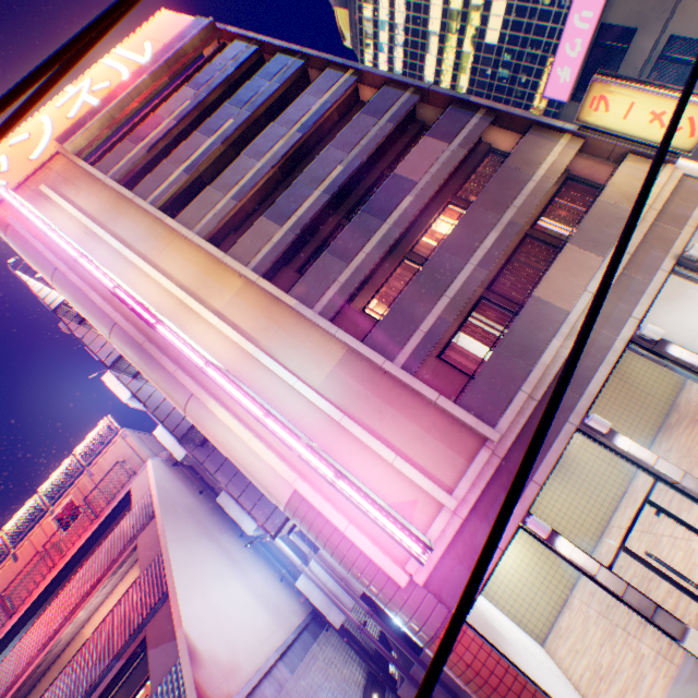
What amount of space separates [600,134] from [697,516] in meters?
11.9

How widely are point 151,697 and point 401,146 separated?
63.9ft

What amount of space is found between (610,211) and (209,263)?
13237 mm

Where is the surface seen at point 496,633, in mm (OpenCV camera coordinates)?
(3904, 7505, 9219)

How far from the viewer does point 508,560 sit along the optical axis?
1409cm

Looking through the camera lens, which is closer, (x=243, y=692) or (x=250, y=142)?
(x=243, y=692)

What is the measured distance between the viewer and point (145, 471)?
15.9 metres

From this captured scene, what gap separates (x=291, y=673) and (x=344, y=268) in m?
12.2

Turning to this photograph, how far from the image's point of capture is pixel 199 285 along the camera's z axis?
12.6m

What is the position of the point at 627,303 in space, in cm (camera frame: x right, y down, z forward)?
(767, -125, 960)

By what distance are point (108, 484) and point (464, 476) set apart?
17272 millimetres

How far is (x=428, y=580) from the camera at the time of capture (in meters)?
8.09

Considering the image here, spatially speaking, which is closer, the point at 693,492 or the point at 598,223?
the point at 693,492

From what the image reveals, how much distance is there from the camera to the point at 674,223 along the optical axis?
1022 centimetres

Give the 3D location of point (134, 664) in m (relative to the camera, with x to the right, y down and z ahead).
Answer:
(-6.61, 9.74, 10.77)

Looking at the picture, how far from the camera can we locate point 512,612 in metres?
13.5

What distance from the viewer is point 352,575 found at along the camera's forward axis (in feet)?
28.4

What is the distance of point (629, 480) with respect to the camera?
46.8ft

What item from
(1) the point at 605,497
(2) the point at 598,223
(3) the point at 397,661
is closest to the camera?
(2) the point at 598,223

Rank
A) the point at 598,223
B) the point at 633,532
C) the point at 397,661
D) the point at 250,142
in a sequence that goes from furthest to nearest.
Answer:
the point at 250,142
the point at 633,532
the point at 397,661
the point at 598,223

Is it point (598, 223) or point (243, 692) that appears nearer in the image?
point (243, 692)

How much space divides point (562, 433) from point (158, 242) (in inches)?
596

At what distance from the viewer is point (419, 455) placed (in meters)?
9.10
